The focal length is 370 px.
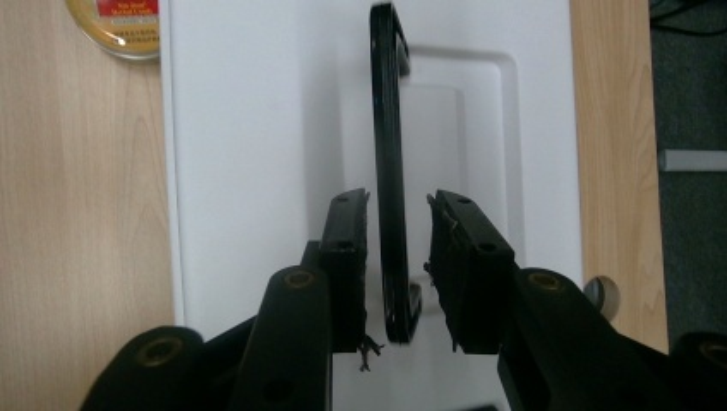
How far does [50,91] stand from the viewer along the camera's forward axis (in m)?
0.237

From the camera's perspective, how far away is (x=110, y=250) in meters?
0.247

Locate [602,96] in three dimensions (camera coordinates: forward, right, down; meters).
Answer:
(0.358, 0.234, -0.106)

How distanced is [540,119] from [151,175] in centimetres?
24.5

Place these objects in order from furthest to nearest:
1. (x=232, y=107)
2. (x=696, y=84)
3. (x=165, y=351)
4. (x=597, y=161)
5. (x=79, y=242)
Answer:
(x=696, y=84), (x=597, y=161), (x=79, y=242), (x=232, y=107), (x=165, y=351)

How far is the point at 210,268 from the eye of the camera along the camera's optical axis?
0.475ft

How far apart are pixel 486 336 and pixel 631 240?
379 mm

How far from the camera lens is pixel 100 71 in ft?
0.803

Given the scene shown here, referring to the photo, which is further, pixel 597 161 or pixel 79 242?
pixel 597 161

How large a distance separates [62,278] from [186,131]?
176 millimetres

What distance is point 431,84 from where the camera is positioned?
175mm

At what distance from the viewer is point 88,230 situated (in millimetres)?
243

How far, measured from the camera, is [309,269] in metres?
0.075

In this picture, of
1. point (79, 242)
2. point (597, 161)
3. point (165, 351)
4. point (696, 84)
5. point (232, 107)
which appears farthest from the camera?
point (696, 84)

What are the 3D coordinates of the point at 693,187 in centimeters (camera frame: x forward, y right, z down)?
(118.8, 106.7, -6.0)

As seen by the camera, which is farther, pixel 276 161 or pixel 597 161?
pixel 597 161

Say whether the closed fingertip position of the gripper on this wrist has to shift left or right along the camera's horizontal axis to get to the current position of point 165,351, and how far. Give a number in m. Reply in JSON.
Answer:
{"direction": "left", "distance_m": 0.039}

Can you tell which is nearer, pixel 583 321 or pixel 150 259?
pixel 583 321

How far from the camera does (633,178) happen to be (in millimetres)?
371

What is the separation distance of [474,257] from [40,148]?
11.12 inches

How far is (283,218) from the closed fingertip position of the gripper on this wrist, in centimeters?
5.9

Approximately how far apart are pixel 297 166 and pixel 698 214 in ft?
5.011

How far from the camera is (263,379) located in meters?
0.050

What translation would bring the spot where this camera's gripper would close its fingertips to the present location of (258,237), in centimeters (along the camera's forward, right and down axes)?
(3.9, -5.1, 0.4)

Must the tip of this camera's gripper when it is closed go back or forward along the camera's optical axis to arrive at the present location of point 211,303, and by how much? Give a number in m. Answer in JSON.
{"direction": "forward", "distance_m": 0.029}

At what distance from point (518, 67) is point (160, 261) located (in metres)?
0.253

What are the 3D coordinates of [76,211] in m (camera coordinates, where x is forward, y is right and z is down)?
(0.241, -0.187, 0.003)
